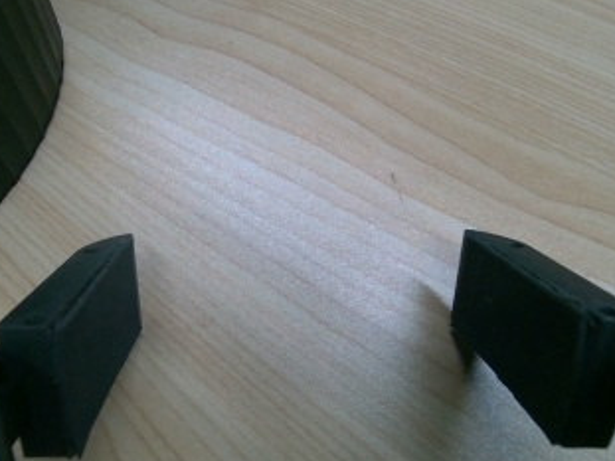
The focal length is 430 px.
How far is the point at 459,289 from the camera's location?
0.10m

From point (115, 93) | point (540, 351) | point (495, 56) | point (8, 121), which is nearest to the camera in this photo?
point (540, 351)

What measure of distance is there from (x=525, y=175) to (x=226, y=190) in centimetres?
8.6

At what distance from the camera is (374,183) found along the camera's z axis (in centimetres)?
12.4

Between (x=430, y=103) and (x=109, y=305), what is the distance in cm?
11.4

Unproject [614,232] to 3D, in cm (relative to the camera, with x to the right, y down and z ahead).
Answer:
(8.1, 0.1, 12.3)

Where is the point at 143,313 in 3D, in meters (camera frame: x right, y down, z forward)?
(-0.039, 0.020, 0.099)

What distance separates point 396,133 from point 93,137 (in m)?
0.09

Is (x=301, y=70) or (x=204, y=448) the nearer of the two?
(x=204, y=448)

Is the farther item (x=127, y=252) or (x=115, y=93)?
(x=115, y=93)

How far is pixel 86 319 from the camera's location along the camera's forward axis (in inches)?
2.52

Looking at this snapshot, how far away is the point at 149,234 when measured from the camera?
0.359ft

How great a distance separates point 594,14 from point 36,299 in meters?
0.20

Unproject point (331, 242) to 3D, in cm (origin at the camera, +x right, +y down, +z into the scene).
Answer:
(0.6, 0.3, 11.3)

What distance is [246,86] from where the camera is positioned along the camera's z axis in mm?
139

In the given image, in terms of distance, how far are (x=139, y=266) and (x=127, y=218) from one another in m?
0.01

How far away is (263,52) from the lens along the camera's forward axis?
148 mm

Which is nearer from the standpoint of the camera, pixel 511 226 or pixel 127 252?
pixel 127 252

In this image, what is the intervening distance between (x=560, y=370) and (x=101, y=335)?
7.2 centimetres

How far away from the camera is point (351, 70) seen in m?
0.15

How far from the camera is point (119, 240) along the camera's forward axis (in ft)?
0.27

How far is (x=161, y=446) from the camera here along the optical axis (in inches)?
3.39

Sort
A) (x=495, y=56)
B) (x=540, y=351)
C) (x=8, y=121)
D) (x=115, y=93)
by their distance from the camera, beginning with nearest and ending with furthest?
1. (x=540, y=351)
2. (x=8, y=121)
3. (x=115, y=93)
4. (x=495, y=56)
